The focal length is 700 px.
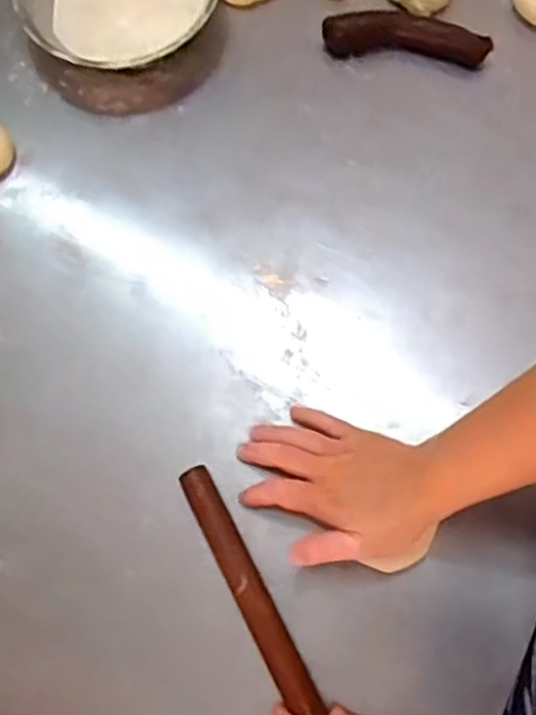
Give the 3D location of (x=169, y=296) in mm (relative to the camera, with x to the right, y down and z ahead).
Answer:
(-87, -53, 635)

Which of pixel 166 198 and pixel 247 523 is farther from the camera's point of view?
pixel 166 198

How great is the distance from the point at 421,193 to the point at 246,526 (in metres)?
0.340

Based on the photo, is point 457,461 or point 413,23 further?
point 413,23

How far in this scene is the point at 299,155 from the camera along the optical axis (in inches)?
26.27

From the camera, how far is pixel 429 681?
531 millimetres

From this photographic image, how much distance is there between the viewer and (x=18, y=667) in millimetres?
559

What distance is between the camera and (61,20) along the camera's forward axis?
69.3cm

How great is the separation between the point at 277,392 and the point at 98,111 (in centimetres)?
33.2

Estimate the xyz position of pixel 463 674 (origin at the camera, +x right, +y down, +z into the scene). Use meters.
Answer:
(0.156, 0.252, 0.529)

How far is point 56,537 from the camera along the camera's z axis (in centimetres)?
57.9

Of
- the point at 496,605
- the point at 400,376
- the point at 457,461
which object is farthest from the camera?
the point at 400,376

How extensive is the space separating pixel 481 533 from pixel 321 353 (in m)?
0.204

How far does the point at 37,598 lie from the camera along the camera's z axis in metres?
0.569

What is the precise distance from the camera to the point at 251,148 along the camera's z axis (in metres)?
0.670

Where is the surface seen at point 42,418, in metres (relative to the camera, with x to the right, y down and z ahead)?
(-0.191, 0.053, 0.603)

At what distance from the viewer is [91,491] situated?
1.926 feet

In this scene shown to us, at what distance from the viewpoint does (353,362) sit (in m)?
0.605

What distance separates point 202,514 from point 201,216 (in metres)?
0.274

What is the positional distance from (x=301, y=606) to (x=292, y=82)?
48.4 cm

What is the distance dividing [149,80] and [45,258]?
201 mm

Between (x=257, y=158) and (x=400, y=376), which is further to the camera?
(x=257, y=158)

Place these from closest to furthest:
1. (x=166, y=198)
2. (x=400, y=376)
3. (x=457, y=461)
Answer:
(x=457, y=461) → (x=400, y=376) → (x=166, y=198)
